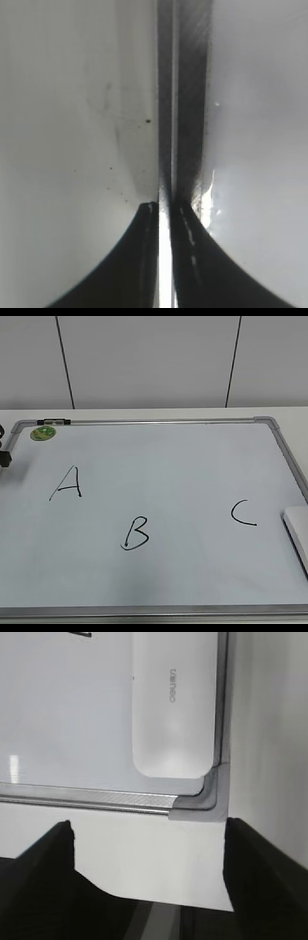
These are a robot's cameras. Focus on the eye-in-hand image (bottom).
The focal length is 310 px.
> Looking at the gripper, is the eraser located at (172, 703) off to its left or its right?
right
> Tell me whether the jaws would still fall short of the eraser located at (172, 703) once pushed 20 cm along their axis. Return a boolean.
false
